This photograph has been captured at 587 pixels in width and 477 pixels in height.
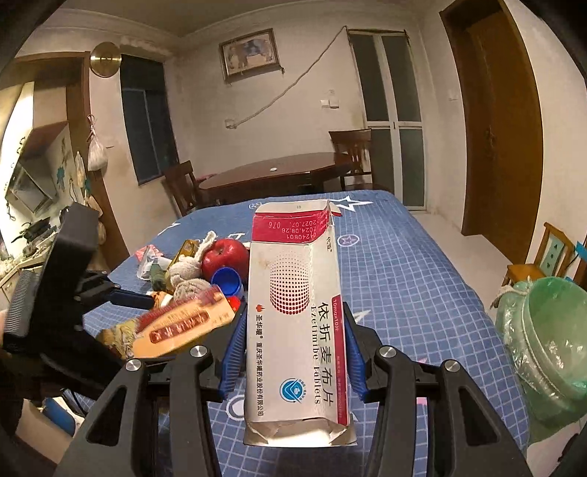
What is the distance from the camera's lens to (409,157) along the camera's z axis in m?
2.271

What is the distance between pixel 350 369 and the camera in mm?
83

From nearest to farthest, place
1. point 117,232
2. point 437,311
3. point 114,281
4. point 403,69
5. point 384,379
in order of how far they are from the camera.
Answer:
1. point 384,379
2. point 437,311
3. point 114,281
4. point 117,232
5. point 403,69

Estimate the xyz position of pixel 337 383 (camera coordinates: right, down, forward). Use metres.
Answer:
(0.019, 0.062, 0.082)

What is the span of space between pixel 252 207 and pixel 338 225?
350 millimetres

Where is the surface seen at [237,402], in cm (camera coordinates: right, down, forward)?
(-5.4, 15.6, 17.1)

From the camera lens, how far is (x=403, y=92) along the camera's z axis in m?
1.941

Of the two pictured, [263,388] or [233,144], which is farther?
[233,144]

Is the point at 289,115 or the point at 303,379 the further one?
the point at 289,115

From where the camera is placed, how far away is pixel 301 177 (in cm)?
122.5

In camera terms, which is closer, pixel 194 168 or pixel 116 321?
pixel 116 321

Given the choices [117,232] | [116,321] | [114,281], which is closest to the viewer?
[116,321]

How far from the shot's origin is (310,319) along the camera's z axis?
98mm

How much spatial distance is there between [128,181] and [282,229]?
1.916 m

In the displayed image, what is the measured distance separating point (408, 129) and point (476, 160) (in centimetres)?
89.4

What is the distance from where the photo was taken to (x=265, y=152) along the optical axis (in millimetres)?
2343

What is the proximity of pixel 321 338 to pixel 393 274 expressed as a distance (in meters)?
0.259

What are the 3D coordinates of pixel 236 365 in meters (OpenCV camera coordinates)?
(-0.024, 0.052, 0.081)

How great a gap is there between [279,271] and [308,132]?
2.409 m

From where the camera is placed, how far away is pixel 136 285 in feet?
1.345

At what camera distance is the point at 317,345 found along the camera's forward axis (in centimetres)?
9.1

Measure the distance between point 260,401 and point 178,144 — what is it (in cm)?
278.3

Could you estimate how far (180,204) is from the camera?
1938 mm
